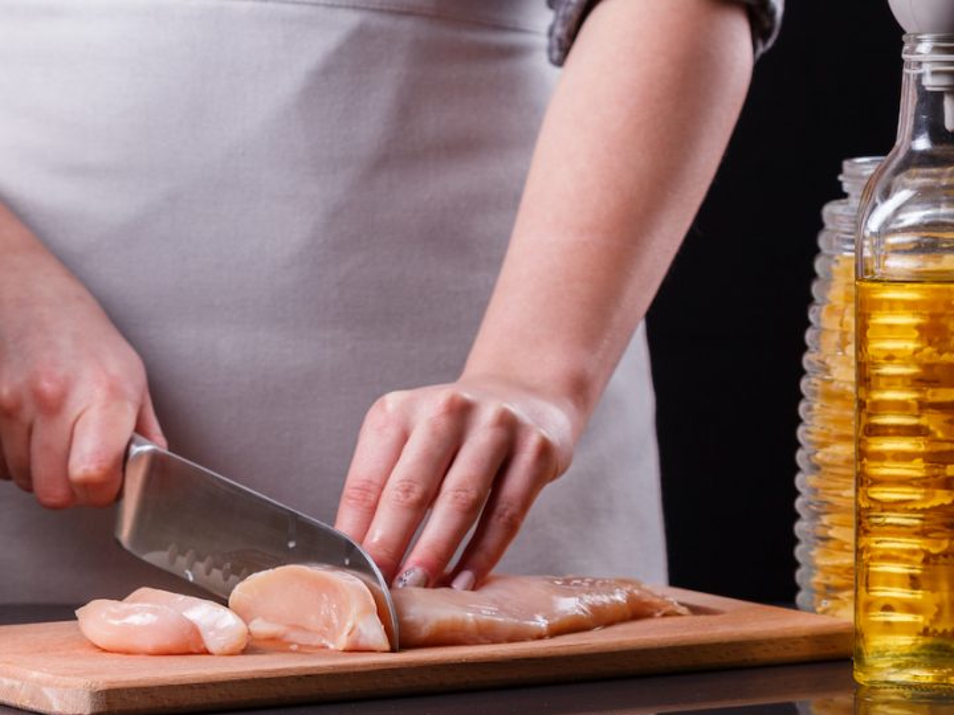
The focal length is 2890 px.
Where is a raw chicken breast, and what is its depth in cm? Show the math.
Location: (522, 611)
Edge pixels: (398, 619), (688, 611)
Apparent size = √((688 − 398)² + (619 − 611)²) = 290 px
True size ≈ 12.8 cm
Distance = focal length × true size / apparent size = 2890 × 12.8 / 290 = 127.6 cm
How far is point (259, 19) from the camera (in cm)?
167.6
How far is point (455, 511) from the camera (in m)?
1.352
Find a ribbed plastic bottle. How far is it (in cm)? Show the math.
Location: (831, 409)
Edge pixels: (823, 613), (847, 162)
Apparent size = √((847 − 823)² + (613 − 162)²) = 452 px
True size ≈ 21.4 cm
Distance = focal length × true size / apparent size = 2890 × 21.4 / 452 = 136.8 cm
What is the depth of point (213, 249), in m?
1.665
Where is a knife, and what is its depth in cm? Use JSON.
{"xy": [224, 526], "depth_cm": 135.3}
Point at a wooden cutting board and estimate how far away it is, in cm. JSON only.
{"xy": [341, 677], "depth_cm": 117.7}
